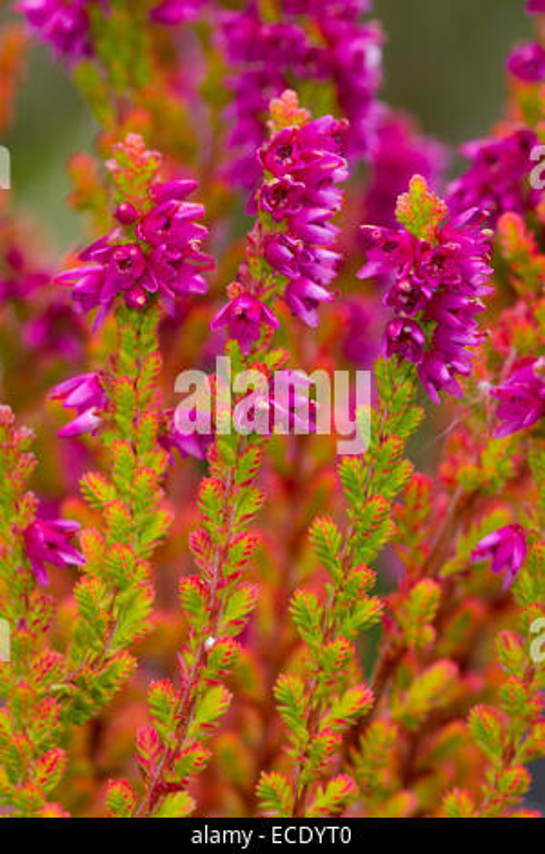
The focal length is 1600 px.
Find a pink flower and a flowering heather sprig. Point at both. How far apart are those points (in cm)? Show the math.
Pink flower: at (146, 257), depth ≈ 16.7 cm
Flowering heather sprig: at (217, 566), depth ≈ 17.0 cm
Gap across the image ≈ 3.3 cm
Depth gap = 17.0 − 16.7 = 0.3 cm
Straight-line distance = √(gap across the image² + depth gap²) = √(3.3² + 0.3²) = 3.3 cm
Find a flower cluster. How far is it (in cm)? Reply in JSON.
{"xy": [293, 228], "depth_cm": 16.3}
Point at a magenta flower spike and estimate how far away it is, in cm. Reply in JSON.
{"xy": [433, 293], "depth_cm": 16.2}
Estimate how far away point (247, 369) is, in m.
0.164
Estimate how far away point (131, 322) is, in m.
0.171
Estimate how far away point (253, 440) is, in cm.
16.7
